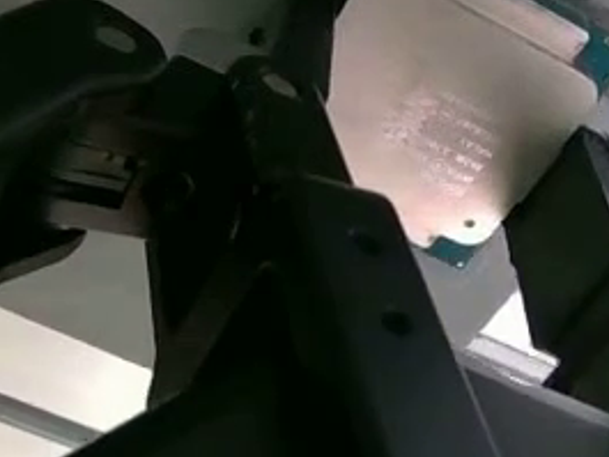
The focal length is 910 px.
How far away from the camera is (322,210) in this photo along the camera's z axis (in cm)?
8.8

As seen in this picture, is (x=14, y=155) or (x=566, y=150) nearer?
(x=14, y=155)

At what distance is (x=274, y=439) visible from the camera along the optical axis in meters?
0.074

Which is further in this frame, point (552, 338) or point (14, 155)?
point (552, 338)

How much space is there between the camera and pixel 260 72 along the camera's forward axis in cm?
11.3

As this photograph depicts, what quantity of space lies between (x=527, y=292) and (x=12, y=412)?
15.5cm

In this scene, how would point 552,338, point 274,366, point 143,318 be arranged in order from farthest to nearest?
point 143,318
point 552,338
point 274,366

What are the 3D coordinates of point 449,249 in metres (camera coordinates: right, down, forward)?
(0.026, 0.004, 0.161)

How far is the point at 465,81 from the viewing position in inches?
5.42

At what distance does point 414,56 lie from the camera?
0.445ft

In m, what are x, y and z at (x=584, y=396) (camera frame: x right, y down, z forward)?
(0.035, 0.021, 0.114)

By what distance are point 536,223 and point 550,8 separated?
35mm

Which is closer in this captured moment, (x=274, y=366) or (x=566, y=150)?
(x=274, y=366)

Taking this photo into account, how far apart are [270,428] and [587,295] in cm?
6.8

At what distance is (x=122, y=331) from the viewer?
0.214 meters

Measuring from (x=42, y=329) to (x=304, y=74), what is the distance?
13.1cm

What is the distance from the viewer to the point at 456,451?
0.069 m

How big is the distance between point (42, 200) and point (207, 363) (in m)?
0.026

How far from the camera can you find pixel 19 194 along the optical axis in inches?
3.95

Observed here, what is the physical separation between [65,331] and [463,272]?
0.093 m

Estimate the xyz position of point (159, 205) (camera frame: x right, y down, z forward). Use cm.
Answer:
(-1.7, -0.3, 11.0)

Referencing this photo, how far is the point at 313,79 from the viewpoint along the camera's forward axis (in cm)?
11.7

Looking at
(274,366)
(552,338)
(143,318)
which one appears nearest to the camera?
(274,366)
